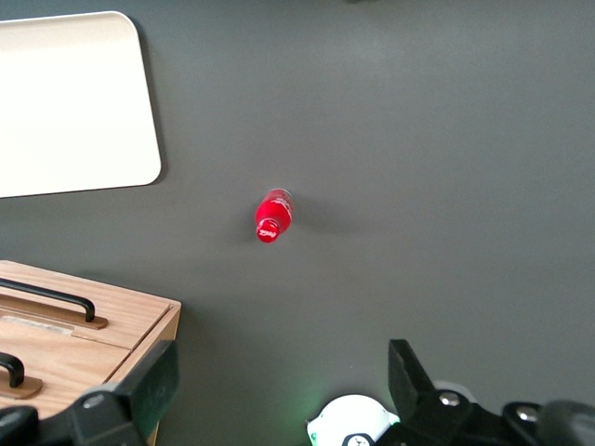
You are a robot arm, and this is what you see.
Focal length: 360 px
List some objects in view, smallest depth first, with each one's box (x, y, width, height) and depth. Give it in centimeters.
- wooden drawer box: [0, 261, 181, 157], 48.6 cm
- red bottle: [255, 189, 38, 54], 49.1 cm
- white tray: [0, 12, 161, 186], 57.7 cm

